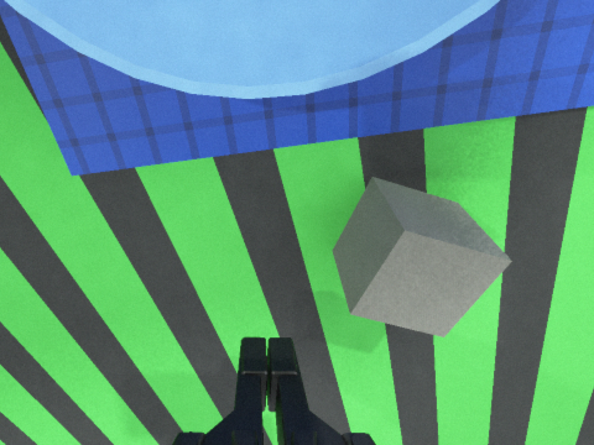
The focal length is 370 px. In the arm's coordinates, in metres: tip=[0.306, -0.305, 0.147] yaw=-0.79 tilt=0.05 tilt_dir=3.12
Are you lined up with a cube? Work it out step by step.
Cube: pixel (413, 258)
Spot straight below the gripper: (263, 272)
Gap right in the image: about 0.046 m
Gap up in the image: about 0.041 m
Image right, in the arm's axes = (cos(yaw), sin(yaw)) = (cos(-0.79), sin(-0.79)) = (0.704, -0.710)
Image up, in the arm's axes = (-sin(yaw), cos(yaw)) = (0.710, 0.704)
Move = gap right * image right + gap up * image up = 0.046 * (0.704, -0.710) + 0.041 * (0.710, 0.704) = (0.061, -0.004) m
New position = tip + move = (0.306, -0.305) + (0.061, -0.004) = (0.367, -0.309) m
Distance to move = sqrt(0.061^2 + (-0.004)^2) = 0.061 m
Lined up (within 0.02 m)? 0.061 >= 0.02, so no
